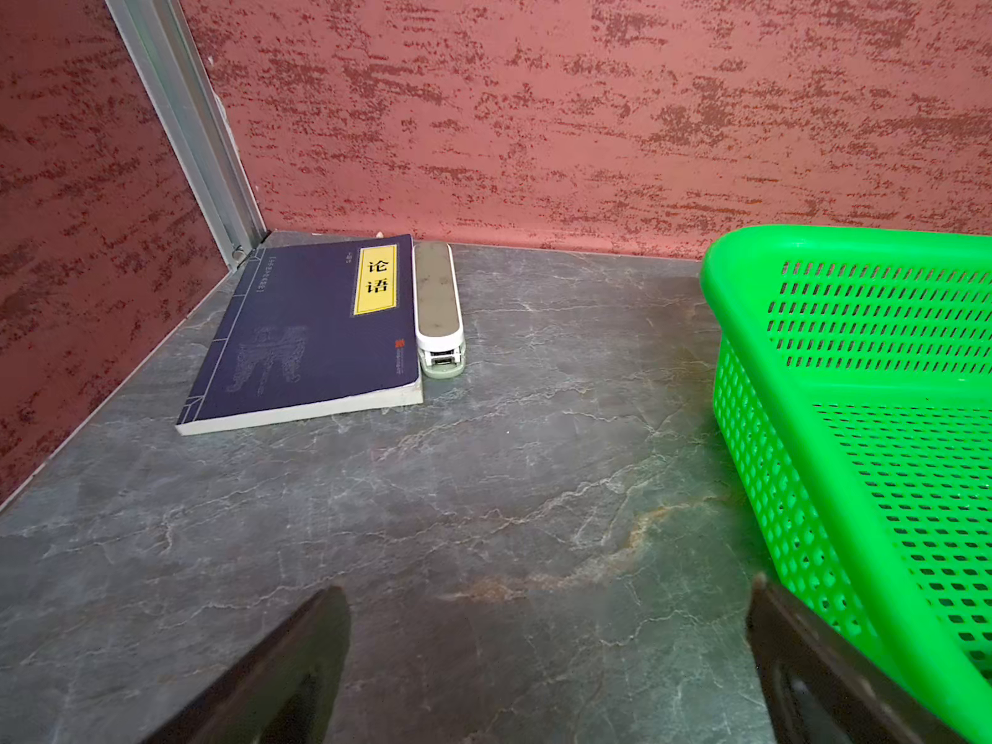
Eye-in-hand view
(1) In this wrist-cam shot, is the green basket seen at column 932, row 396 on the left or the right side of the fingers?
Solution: right
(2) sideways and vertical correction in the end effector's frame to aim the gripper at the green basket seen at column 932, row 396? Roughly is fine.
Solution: right by 27 centimetres, down by 6 centimetres
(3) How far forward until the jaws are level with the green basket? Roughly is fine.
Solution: 19 centimetres
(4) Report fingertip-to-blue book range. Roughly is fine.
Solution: 25 centimetres
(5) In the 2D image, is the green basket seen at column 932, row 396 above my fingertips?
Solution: yes
